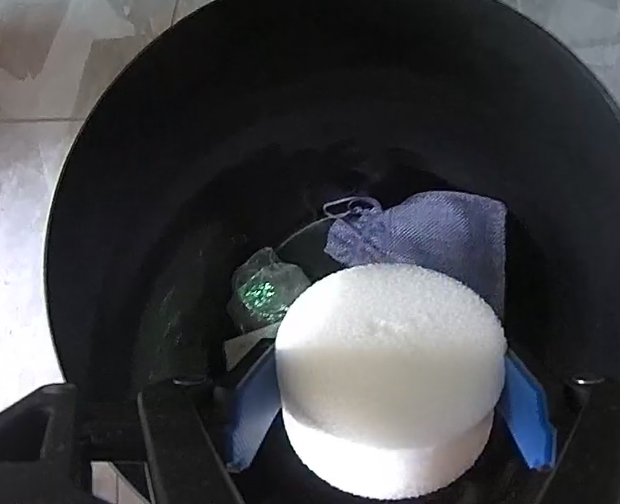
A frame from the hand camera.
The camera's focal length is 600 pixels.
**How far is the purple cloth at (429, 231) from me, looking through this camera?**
Roughly 38.8 cm

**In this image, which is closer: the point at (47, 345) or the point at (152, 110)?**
The point at (152, 110)

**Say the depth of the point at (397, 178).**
Roughly 39.4 cm

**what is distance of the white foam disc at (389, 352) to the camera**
Roughly 13.1 cm

